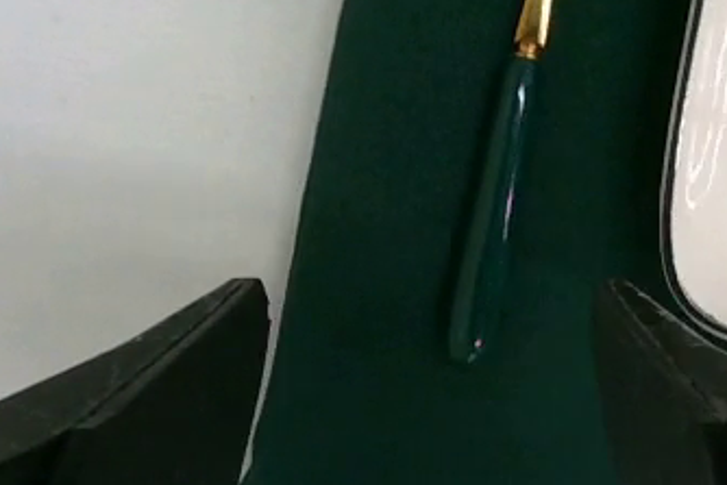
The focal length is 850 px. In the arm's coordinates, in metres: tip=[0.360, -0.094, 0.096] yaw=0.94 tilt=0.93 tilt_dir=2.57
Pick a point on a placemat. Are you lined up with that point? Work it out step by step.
Placemat: pixel (392, 446)
Going straight down, the gripper lands at: (479, 274)
Error right in the image ≈ -0.024 m
Error up in the image ≈ -0.046 m
Image right, in the arm's axes = (cos(yaw), sin(yaw)) = (cos(0.94), sin(0.94)) = (0.590, 0.808)
Image up, in the arm's axes = (-sin(yaw), cos(yaw)) = (-0.808, 0.590)
Move = error right × image right + error up × image up = -0.024 × (0.590, 0.808) + (-0.046) × (-0.808, 0.590) = (0.023, -0.047) m
Goal = tip + move = (0.360, -0.094) + (0.023, -0.047) = (0.383, -0.141) m
Distance to move = √(0.023² + (-0.047)²) = 0.052 m
Lined up (within 0.02 m)? 0.052 ≥ 0.02, so no
